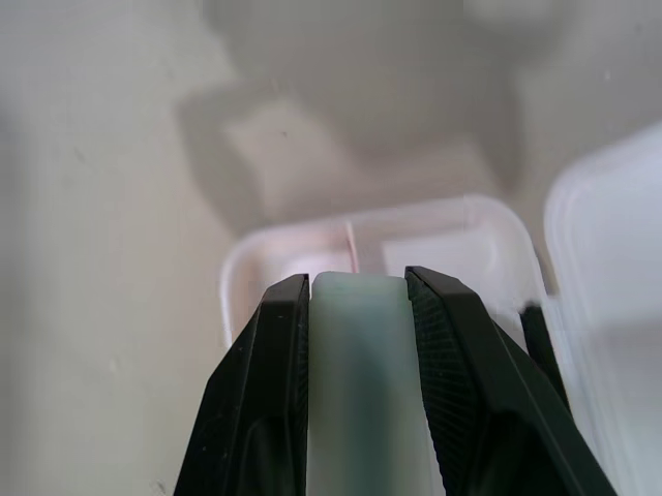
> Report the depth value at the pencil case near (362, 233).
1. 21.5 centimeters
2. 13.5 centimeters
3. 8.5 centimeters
2
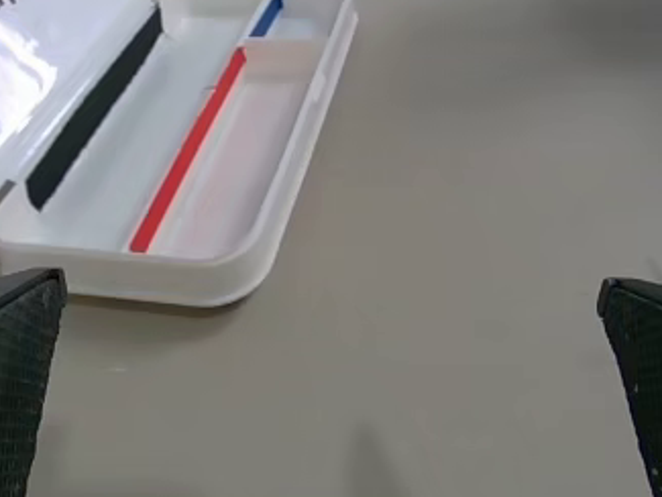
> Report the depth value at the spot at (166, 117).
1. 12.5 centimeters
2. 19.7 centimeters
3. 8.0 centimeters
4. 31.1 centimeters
4
